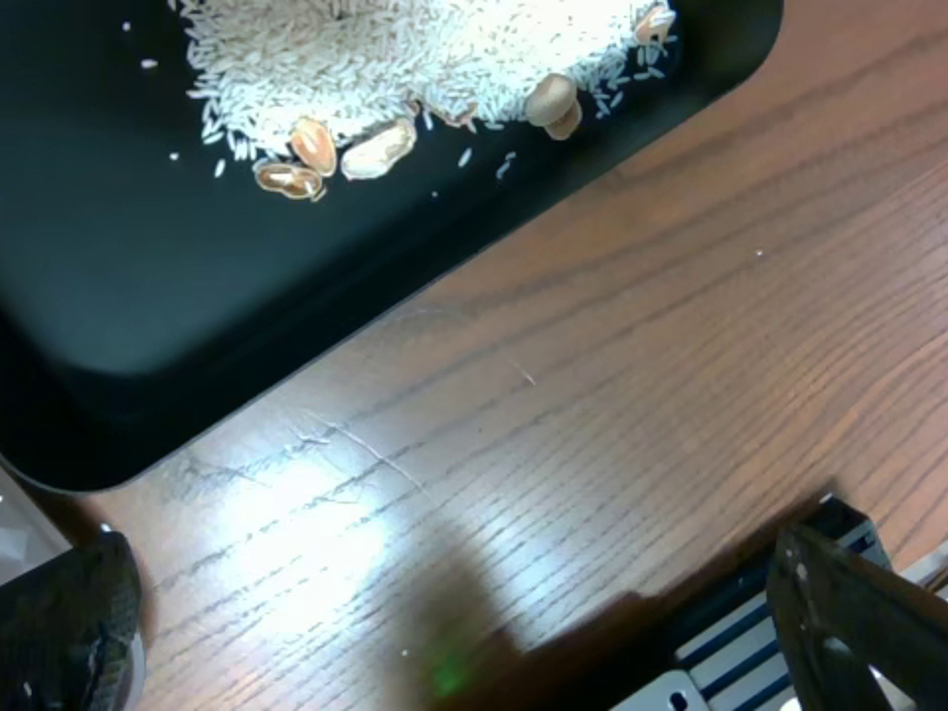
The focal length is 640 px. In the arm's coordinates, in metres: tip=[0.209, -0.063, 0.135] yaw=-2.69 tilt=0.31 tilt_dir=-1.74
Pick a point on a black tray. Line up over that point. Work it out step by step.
Black tray: pixel (105, 299)
Going straight down, the gripper lands at: (367, 378)
Error right in the image ≈ -0.088 m
Error up in the image ≈ 0.030 m
Image right, in the arm's axes = (cos(yaw), sin(yaw)) = (cos(-2.69), sin(-2.69)) = (-0.900, -0.436)
Image up, in the arm's axes = (-sin(yaw), cos(yaw)) = (0.436, -0.900)
Move = error right × image right + error up × image up = -0.088 × (-0.900, -0.436) + 0.030 × (0.436, -0.900) = (0.092, 0.011) m
New position = tip + move = (0.209, -0.063) + (0.092, 0.011) = (0.301, -0.052) m
Distance to move = √(0.092² + 0.011²) = 0.093 m
Lined up before moving (within 0.02 m)? 0.093 ≥ 0.02, so no
